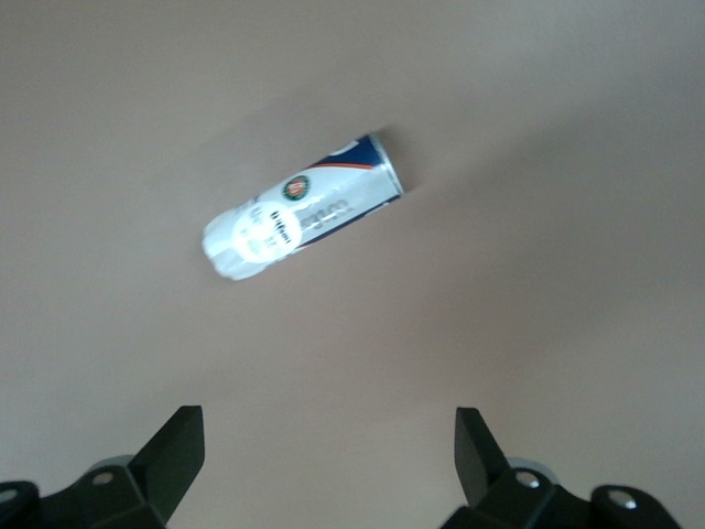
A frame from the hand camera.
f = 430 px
Input: Ignore everything else; how wide is the can (cm)? Return JSON.
Output: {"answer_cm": 6.9}
Input: The can: how long (cm)? Return JSON.
Output: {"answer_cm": 20.7}
